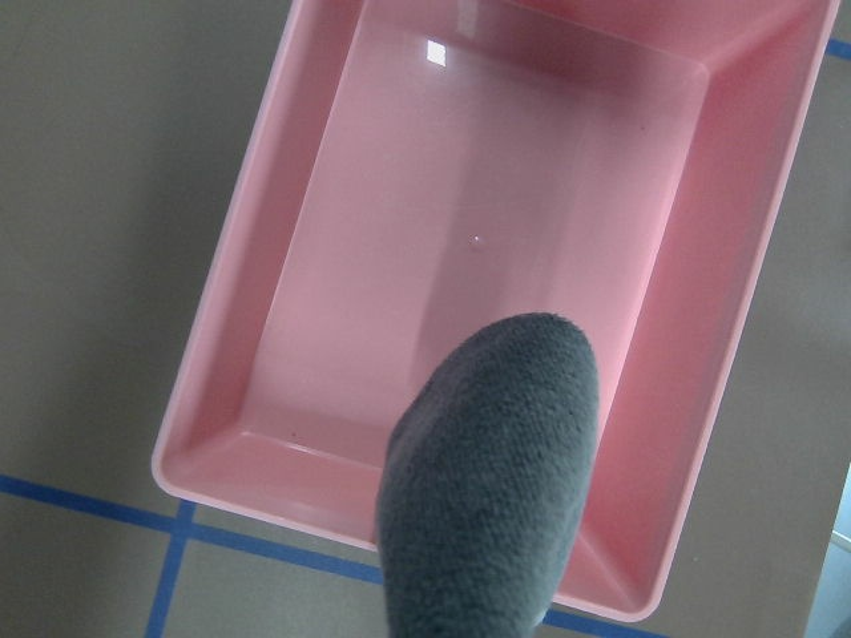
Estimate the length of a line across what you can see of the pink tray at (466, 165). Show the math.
Physical size ≈ 24.3 cm
Edge pixels: (242, 168), (744, 318)
Apparent size = √((744 − 242)² + (318 − 168)²) = 524 px
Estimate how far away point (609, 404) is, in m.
0.39
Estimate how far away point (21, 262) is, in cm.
37.6
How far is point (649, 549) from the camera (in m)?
0.30
